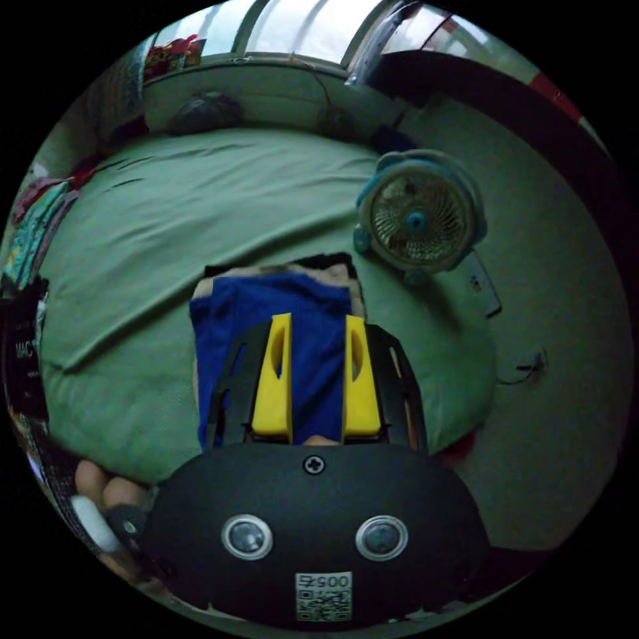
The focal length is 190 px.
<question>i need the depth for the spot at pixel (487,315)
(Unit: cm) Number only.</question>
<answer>55.5</answer>
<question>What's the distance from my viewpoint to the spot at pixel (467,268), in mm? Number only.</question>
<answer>609</answer>
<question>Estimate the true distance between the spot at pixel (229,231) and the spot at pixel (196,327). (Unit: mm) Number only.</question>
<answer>240</answer>
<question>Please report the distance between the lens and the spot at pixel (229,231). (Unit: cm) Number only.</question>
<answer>36.5</answer>
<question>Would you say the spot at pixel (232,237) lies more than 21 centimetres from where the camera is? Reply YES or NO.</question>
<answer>YES</answer>
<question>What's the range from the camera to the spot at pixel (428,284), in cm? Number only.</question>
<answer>47.8</answer>
